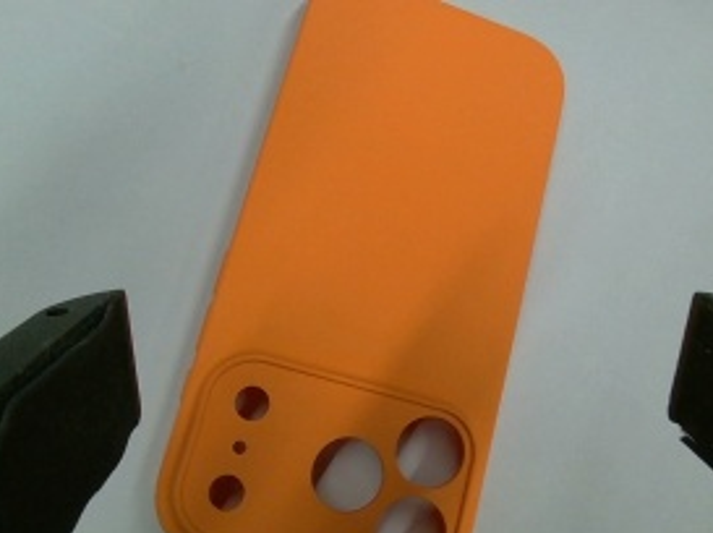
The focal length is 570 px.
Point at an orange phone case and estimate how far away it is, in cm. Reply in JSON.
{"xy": [377, 286], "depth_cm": 14.2}
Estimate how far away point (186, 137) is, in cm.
14.9
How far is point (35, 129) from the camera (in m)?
0.142
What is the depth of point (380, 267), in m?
0.143
